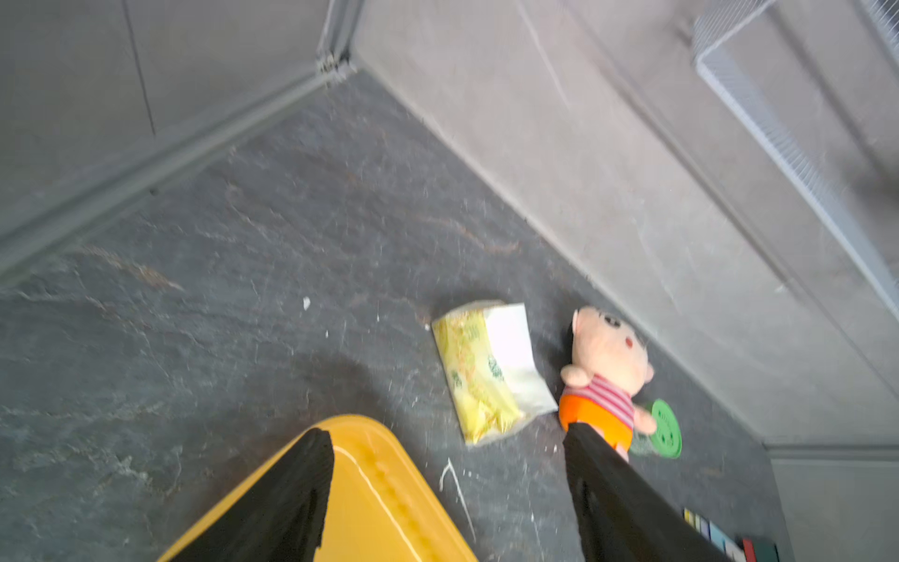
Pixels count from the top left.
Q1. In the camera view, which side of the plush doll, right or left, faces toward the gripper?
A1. left

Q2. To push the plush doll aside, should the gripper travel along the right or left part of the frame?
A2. right

